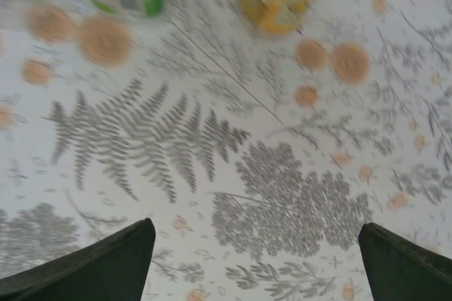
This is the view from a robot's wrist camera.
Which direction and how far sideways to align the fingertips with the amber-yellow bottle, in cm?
right: 1.3 cm
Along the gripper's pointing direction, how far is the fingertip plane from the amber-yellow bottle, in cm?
~17.6 cm
